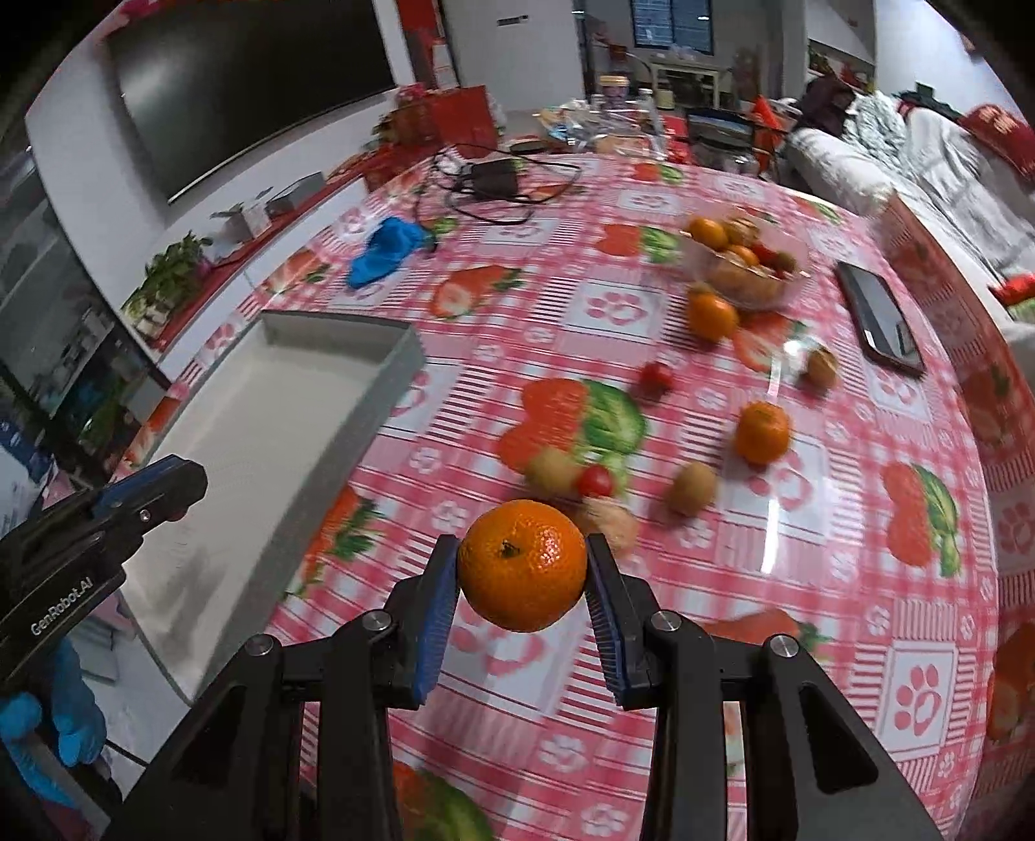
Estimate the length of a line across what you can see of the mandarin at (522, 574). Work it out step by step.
Physical size ≈ 3.9 cm
Edge pixels: (522, 499), (522, 633)
Size in pixels = 633 − 499 = 134 px
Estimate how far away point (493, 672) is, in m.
0.162
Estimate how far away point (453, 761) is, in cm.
13.7
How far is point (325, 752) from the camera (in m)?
0.041
